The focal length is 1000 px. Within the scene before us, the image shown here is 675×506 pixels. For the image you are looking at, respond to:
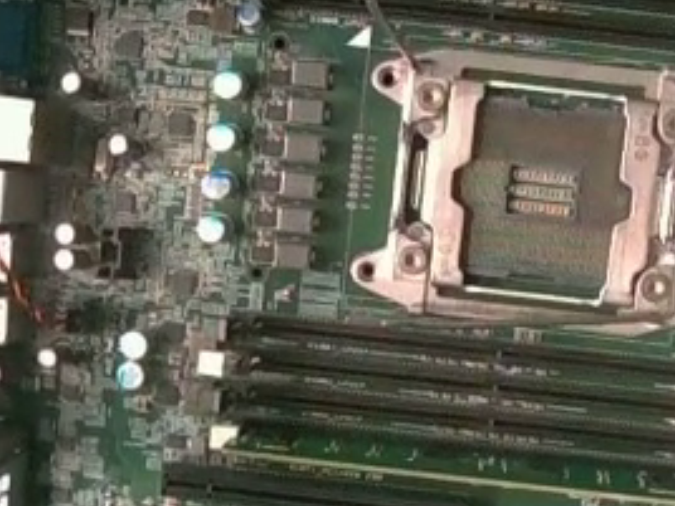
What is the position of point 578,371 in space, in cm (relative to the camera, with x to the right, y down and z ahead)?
(7.0, 3.4, 28.3)

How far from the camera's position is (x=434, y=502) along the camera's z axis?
285 millimetres

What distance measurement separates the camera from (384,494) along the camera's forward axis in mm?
291

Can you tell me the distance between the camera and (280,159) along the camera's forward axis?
0.291m

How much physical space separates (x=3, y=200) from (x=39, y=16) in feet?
0.195

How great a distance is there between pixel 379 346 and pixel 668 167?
0.321 feet

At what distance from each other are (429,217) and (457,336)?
35mm

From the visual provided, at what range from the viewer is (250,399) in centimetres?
29.1

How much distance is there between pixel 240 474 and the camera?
0.968ft

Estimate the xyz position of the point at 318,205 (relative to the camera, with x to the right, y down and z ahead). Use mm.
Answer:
(-5, -14, 291)

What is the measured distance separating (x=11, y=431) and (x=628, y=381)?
0.597 feet

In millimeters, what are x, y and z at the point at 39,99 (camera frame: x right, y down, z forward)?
(-79, -41, 273)

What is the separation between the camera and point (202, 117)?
29.4 centimetres

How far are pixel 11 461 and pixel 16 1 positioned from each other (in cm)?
13.3

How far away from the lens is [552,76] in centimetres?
28.0

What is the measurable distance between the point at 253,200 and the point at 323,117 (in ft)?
0.106

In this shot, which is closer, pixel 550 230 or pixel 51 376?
pixel 550 230

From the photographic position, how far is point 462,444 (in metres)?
0.289

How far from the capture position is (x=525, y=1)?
0.280 meters

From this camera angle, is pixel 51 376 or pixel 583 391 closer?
pixel 583 391

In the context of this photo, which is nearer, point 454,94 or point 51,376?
point 454,94
